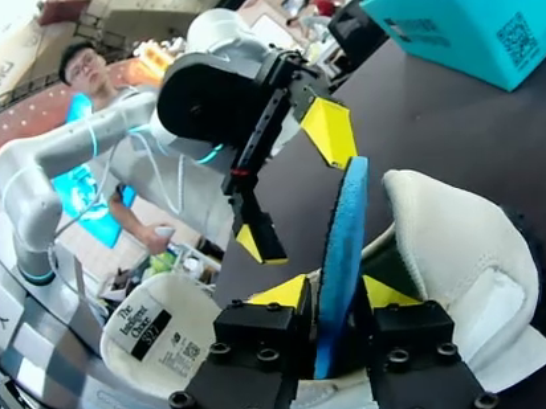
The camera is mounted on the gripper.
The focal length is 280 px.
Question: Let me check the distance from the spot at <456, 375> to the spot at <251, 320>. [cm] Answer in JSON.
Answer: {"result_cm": 5.8}

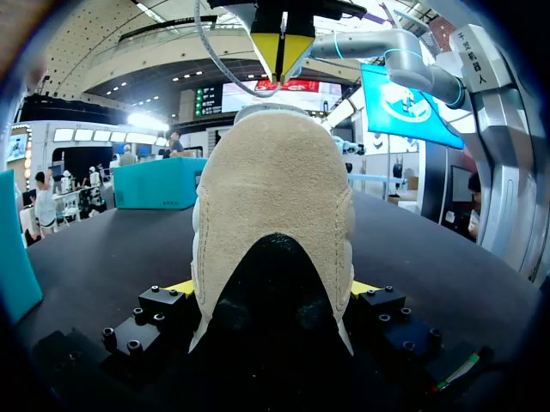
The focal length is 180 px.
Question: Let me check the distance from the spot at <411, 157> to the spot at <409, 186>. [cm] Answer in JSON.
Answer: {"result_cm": 74.6}

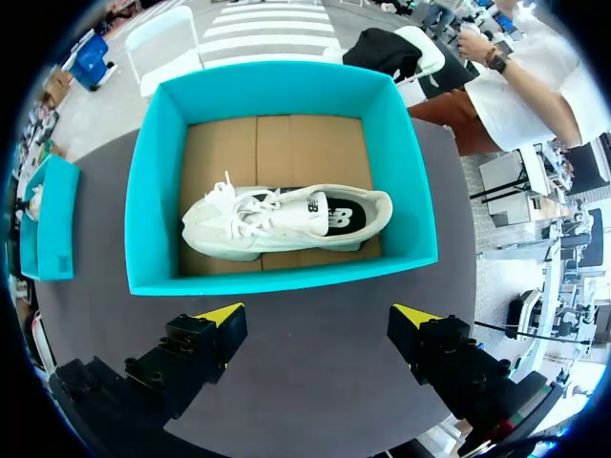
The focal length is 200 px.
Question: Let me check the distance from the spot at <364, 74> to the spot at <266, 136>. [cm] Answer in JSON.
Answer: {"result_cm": 20.1}

